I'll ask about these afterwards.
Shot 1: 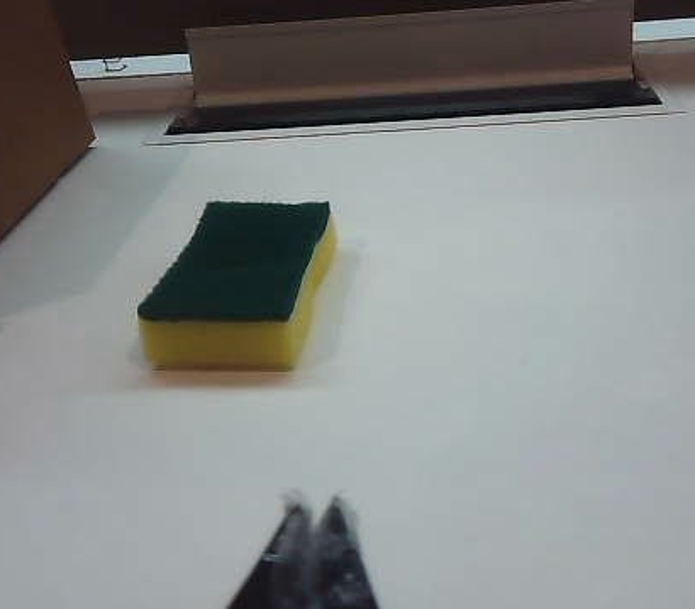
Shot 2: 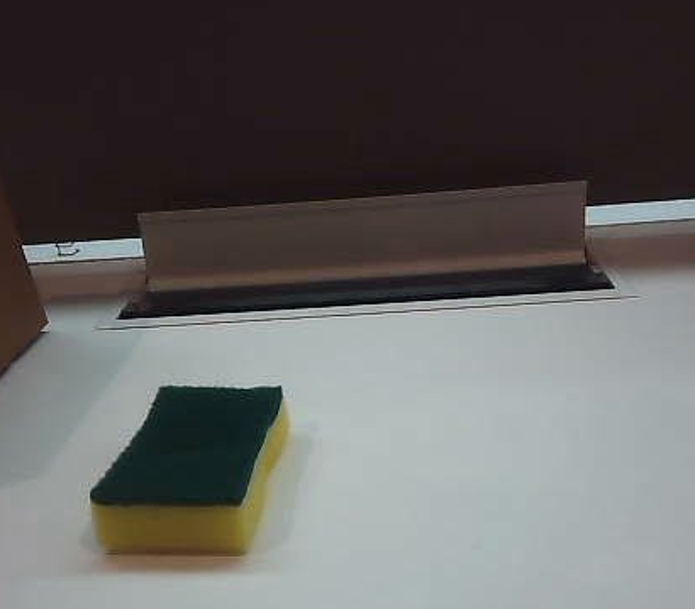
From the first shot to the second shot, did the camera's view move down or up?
up

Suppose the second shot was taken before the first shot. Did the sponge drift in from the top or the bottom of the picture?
the bottom

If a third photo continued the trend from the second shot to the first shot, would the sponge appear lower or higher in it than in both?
higher

